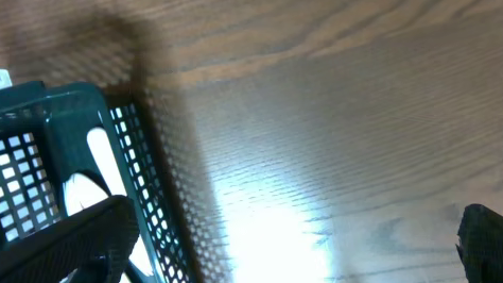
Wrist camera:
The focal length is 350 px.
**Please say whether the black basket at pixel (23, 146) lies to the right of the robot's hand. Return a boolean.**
False

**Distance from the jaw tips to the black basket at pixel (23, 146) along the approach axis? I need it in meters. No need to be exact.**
Approximately 0.20 meters.

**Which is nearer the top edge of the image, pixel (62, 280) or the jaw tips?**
The jaw tips.

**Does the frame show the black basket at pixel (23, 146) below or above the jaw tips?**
Above.

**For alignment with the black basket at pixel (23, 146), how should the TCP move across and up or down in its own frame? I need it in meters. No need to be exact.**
Left 0.25 meters / down 0.10 meters.

